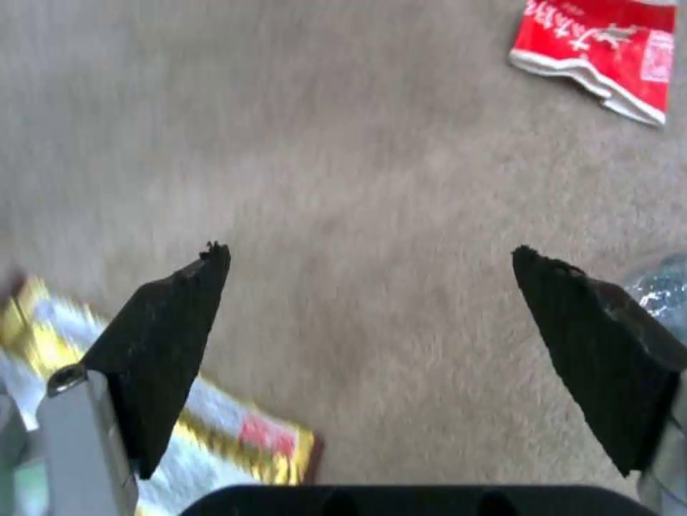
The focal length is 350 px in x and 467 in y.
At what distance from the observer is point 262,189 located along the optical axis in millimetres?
261

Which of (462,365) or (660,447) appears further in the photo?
(462,365)

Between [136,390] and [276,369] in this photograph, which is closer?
[136,390]

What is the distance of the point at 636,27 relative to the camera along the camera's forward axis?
0.34 metres

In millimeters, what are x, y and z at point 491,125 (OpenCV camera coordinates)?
(137, -92, 317)

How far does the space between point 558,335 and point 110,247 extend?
254 mm

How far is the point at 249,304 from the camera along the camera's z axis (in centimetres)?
23.4

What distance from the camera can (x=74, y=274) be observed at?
22.2cm

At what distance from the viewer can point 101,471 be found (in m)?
0.06

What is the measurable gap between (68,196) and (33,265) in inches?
1.56

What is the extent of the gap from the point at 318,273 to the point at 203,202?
0.09 meters

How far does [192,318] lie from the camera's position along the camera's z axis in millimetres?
96

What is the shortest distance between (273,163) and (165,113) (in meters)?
0.09

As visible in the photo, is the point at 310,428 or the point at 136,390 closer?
the point at 136,390

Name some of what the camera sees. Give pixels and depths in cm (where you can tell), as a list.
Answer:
- carpet (369,259): 25.8 cm
- shiny snack wrapper (214,438): 19.7 cm
- red-and-white packet (601,50): 34.1 cm
- small clear bottle (665,286)

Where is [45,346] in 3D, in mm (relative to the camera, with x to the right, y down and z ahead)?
(-175, 38, 204)

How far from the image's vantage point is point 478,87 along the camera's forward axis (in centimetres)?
32.9

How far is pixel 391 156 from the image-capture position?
11.36 inches
